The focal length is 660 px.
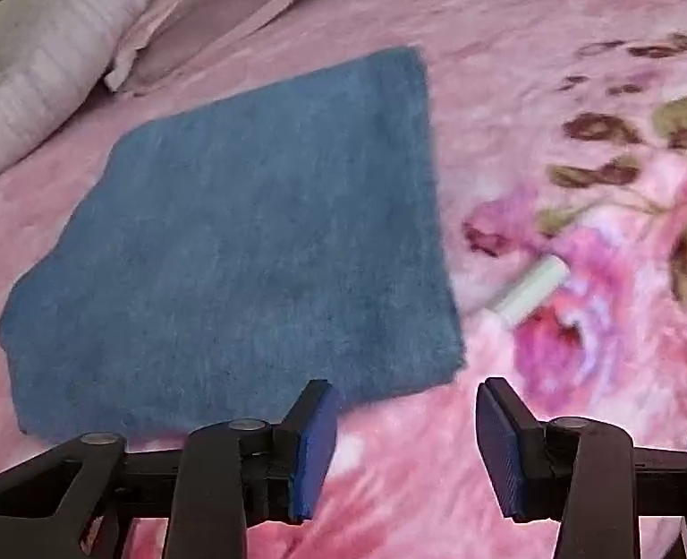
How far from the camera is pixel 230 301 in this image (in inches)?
13.60

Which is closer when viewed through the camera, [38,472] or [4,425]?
[38,472]

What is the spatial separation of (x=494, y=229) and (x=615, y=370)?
0.12 m

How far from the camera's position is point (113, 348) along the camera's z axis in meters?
0.36

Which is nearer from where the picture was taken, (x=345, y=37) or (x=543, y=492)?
(x=543, y=492)

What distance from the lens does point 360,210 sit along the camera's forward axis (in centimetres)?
36.0

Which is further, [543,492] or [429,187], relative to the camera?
[429,187]

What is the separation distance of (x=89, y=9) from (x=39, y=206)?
348 mm

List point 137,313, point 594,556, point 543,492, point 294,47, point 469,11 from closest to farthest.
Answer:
point 594,556
point 543,492
point 137,313
point 469,11
point 294,47

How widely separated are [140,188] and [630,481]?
1.313 ft

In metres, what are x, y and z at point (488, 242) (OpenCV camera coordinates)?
(0.084, -0.021, 0.381)

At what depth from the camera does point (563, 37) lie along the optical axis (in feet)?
1.97

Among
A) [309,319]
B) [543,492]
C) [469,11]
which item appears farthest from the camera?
[469,11]

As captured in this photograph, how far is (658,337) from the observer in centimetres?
40.0

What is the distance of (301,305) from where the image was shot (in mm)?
324

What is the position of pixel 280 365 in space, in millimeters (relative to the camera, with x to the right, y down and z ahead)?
(-29, 40, 309)

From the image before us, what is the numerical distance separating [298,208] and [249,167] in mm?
55

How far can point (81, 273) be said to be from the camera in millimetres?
409

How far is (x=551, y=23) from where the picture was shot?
640mm

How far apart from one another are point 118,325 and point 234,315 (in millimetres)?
81

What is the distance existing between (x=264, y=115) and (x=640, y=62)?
0.31 meters

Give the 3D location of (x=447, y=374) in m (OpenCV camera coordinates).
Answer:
(0.046, 0.042, 0.296)

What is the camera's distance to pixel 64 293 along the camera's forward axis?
40.5 centimetres
